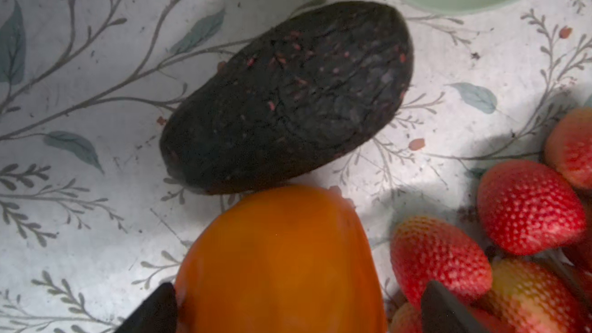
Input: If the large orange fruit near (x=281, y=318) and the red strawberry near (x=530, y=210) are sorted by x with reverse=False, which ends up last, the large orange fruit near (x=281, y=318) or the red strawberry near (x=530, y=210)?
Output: the red strawberry
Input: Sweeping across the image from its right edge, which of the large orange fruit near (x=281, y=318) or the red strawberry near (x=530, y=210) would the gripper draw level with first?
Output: the red strawberry
